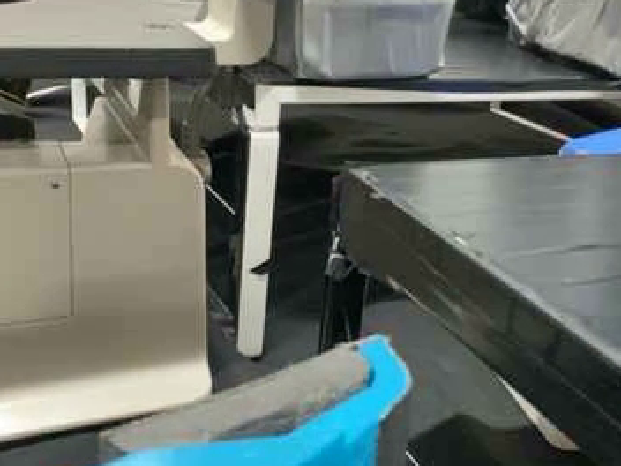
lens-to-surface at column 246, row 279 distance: 42 centimeters
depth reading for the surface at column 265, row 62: 40 centimeters
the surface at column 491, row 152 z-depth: 84 centimeters
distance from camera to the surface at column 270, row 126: 39 centimeters
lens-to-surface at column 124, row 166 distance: 34 centimeters
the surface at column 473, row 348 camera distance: 21 centimeters
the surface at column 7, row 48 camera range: 27 centimeters
